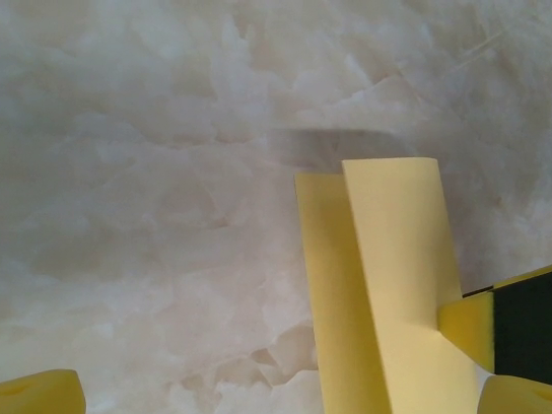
Query: Give the along-axis distance from the fingertip plane to the yellow sheet located at (399, 388). No need to be exact.
Result: about 7 centimeters
Query: Sideways move to line up with the yellow sheet located at (399, 388), please. No need to be exact.
Result: 6 centimeters right
